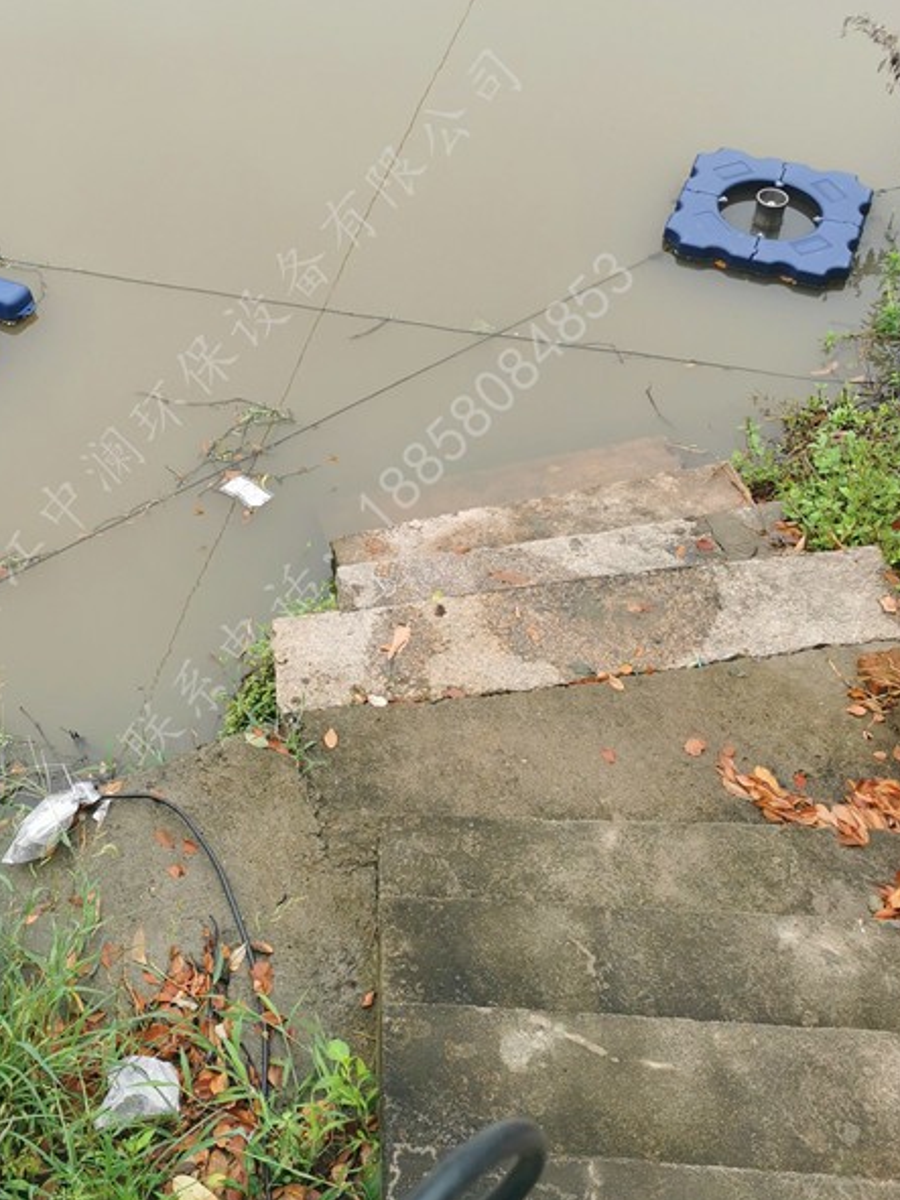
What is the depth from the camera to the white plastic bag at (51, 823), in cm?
282.2
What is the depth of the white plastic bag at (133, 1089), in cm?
225.2
